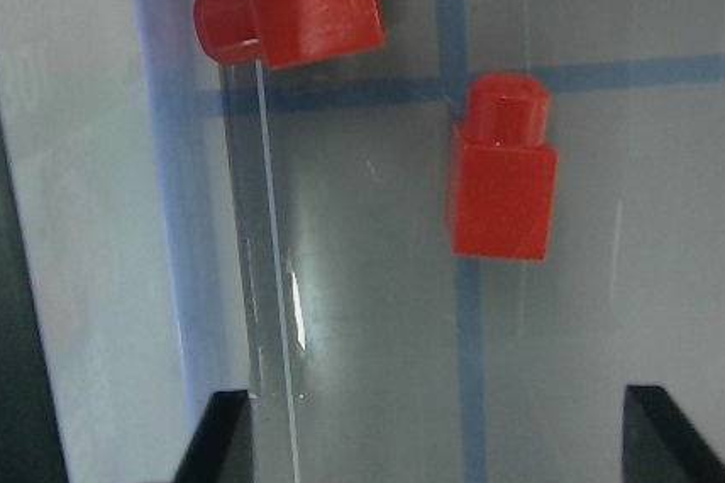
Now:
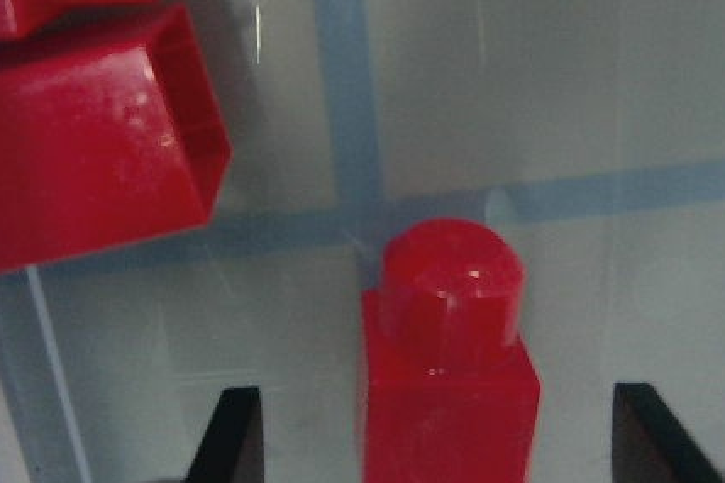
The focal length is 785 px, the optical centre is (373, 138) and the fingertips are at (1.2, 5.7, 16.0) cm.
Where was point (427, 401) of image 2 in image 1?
[494, 159]
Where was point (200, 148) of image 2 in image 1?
[380, 9]
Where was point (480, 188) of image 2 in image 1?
[524, 68]
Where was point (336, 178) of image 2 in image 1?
[440, 57]
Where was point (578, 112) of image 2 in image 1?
[584, 23]
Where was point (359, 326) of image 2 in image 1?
[449, 145]
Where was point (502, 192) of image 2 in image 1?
[537, 71]
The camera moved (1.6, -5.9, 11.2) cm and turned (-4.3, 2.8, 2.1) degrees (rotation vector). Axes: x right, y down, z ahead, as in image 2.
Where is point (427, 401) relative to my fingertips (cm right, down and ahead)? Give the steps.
Match in image 1: (494, 159)
Lens distortion: small
Corrected for the turn = (494, 159) rotated by (4.3, -2.8, -2.1) degrees = (455, 96)
Disparity in y = 96 - 401 = -305 px
Pixels from centre = 96 - 138 = -42 px
Depth = (focal length * move down - pixels from centre * move ahead) / disparity = (785 * (-5.9) - (-42) * 11.2) / (-305) = (-4631.5 - (-470.4)) / (-305) = -4161.1 / (-305) = 13.6 cm
Right of the camera = (x - centre x) * depth / focal length = (427 - 373) * 13.6 / 785 = 0.9 cm
Down from the camera = (y - centre y) * depth / focal length = (401 - 138) * 13.6 / 785 = 4.6 cm
From the fingertips = (right, down, depth) - fingertips = (0.9, 4.6, 13.6) - (1.2, 5.7, 16.0) = (-0.3, -1.1, -2.4) cm
Is that point where the fingertips would close? maybe
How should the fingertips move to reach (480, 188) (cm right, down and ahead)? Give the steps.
Match in image 1: (524, 68)
Lens distortion: small
Corrected for the turn = (524, 68) rotated by (4.3, -2.8, -2.1) degrees = (482, 4)
Disparity in y = 4 - 188 = -184 px
Pixels from centre = 4 - 138 = -134 px
Depth = (focal length * move down - pixels from centre * move ahead) / disparity = (785 * (-5.9) - (-134) * 11.2) / (-184) = (-4631.5 - (-1500.8)) / (-184) = -3130.7 / (-184) = 17.0 cm
Right of the camera = (x - centre x) * depth / focal length = (480 - 373) * 17.0 / 785 = 2.3 cm
Down from the camera = (y - centre y) * depth / focal length = (188 - 138) * 17.0 / 785 = 1.1 cm
From the fingertips = (right, down, depth) - fingertips = (2.3, 1.1, 17.0) - (1.2, 5.7, 16.0) = (1.1, -4.6, 1.0) cm
Is that point where the fingertips would close? no
